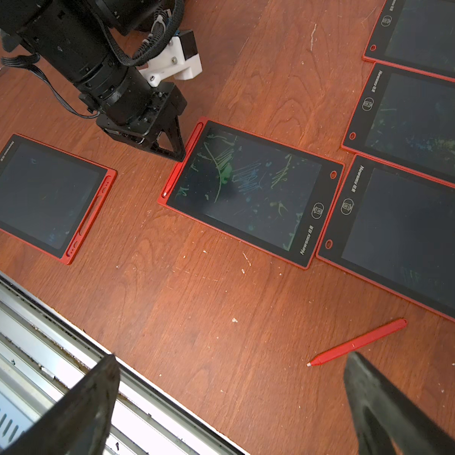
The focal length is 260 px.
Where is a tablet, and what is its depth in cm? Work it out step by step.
Location: (254, 187)
Edges: (232, 236), (270, 140)
Size in pixels = sqrt((270 - 232)**2 + (236 - 140)**2) = 103 px
Real size ~ 13.8 cm
Depth = focal length * real size / size in pixels = 260 * 13.8 / 103 = 34.8 cm
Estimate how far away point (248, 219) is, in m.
0.33
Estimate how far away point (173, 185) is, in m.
0.36
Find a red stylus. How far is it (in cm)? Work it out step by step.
Location: (363, 340)
Edges: (307, 365), (406, 321)
Size in pixels = sqrt((406 - 307)**2 + (365 - 321)**2) = 108 px
Real size ~ 11.8 cm
Depth = focal length * real size / size in pixels = 260 * 11.8 / 108 = 28.4 cm
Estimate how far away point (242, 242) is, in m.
0.33
